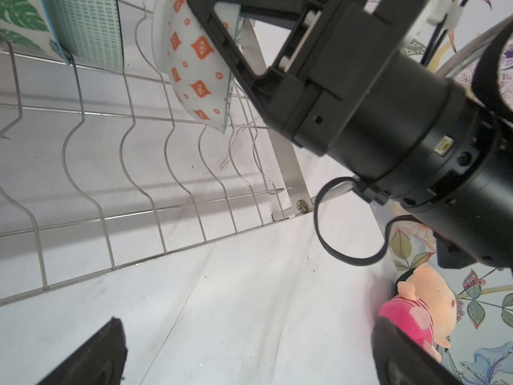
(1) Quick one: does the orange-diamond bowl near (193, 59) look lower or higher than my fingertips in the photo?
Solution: higher
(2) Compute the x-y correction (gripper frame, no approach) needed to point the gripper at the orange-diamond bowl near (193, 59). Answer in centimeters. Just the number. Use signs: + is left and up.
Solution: +3, +8
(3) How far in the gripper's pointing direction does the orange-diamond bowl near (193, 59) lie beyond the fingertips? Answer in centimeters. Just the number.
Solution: 11
